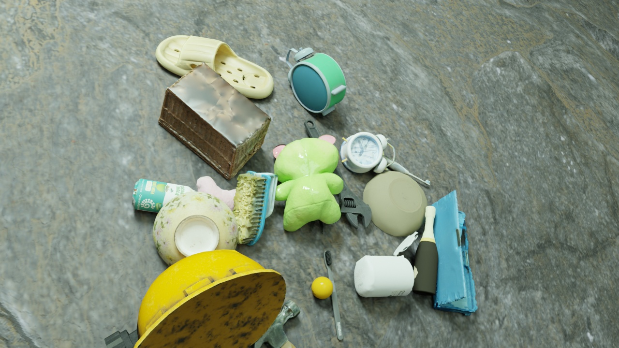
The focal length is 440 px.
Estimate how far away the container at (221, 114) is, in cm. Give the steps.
Edge pixels: (171, 85), (255, 153)
Actual span ~ 21.0 cm
Apparent span = sqrt((255 - 171)**2 + (153 - 85)**2) = 108 px
Distance from the camera = focal length * actual span / apparent span = 440 * 21.0 / 108 = 85.6 cm
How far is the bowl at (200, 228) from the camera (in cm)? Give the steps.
Edge pixels: (152, 236), (234, 215)
Actual span ~ 14.1 cm
Apparent span = sqrt((234 - 152)**2 + (236 - 215)**2) = 85 px
Distance from the camera = focal length * actual span / apparent span = 440 * 14.1 / 85 = 73.0 cm
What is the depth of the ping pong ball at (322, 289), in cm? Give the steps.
Edge pixels: (322, 276), (322, 299)
Actual span ~ 4.3 cm
Apparent span = 299 - 276 = 23 px
Distance from the camera = focal length * actual span / apparent span = 440 * 4.3 / 23 = 82.3 cm
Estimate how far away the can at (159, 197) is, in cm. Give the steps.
Edge pixels: (137, 181), (193, 190)
Actual span ~ 10.1 cm
Apparent span = sqrt((193 - 137)**2 + (190 - 181)**2) = 57 px
Distance from the camera = focal length * actual span / apparent span = 440 * 10.1 / 57 = 78.0 cm
